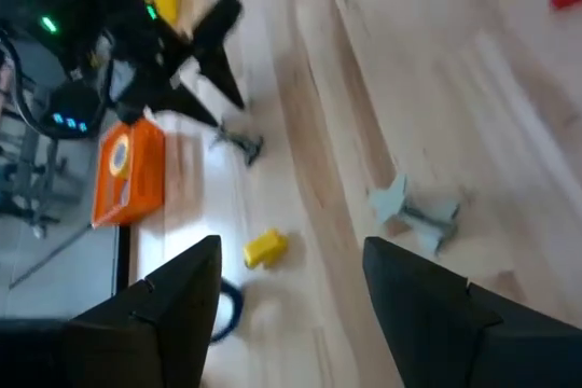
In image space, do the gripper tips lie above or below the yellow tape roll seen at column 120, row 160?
The gripper tips appear below the yellow tape roll seen at column 120, row 160 in the image.
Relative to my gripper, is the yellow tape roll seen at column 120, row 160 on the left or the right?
Confirmed: left.
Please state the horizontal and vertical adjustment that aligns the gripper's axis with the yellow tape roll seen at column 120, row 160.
It's 21.2 cm to the left and 6.4 cm down in the gripper's frame.
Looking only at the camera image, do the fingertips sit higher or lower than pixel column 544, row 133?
In the camera image, the fingertips appear lower than pixel column 544, row 133.
